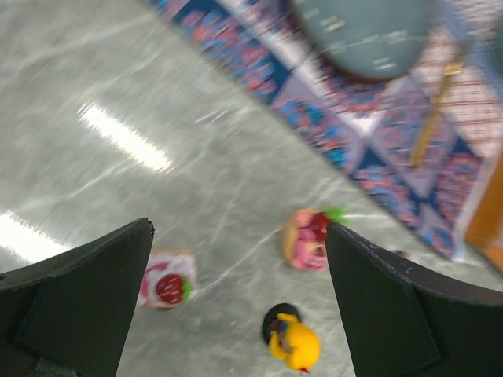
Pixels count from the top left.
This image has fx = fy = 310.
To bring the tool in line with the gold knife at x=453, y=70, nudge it right.
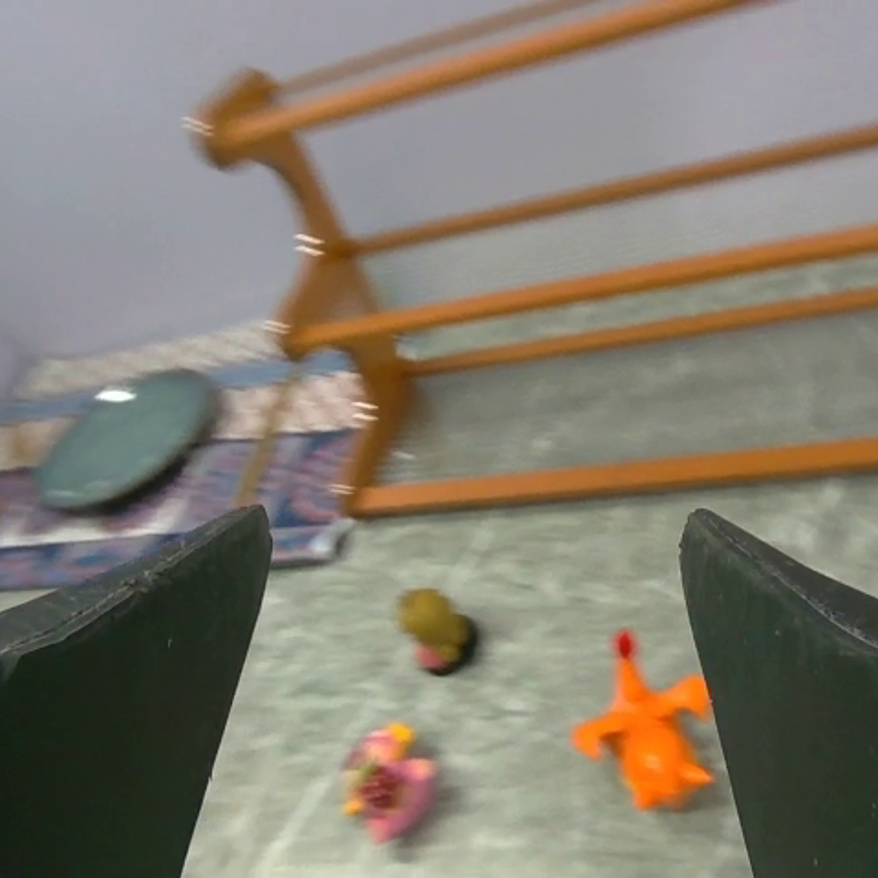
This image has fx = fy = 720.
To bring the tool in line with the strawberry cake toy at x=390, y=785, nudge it left.
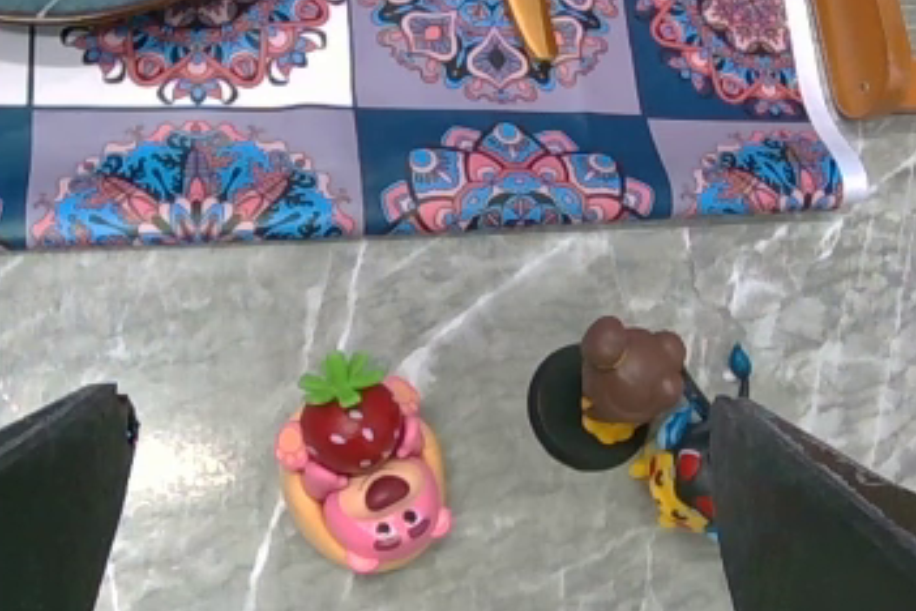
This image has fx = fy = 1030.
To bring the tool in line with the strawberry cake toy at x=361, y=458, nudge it left.
